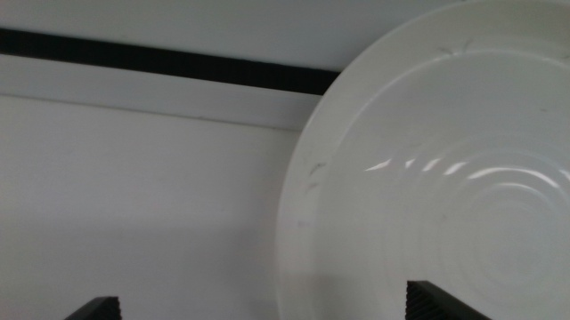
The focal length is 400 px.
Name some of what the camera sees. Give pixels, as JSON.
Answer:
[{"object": "bowl", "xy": [445, 169]}]

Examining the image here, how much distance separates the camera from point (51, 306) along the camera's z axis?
168mm

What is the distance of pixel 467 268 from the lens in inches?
6.75

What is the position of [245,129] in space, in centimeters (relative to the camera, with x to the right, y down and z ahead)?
(-1.7, -1.4, 17.4)

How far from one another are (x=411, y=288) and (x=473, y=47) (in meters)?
0.113

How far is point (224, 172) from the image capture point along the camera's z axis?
0.561 feet

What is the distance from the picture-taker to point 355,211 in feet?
0.576

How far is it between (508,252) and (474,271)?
1.7 centimetres

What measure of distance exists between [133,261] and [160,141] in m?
0.051

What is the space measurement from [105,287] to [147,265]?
0.020 metres

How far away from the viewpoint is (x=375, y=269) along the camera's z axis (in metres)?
0.173

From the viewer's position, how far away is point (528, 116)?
0.174 m

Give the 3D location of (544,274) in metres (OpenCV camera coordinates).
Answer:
(0.110, 0.048, 0.171)

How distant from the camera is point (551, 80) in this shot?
0.570 ft

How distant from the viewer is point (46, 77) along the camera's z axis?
17.4 centimetres
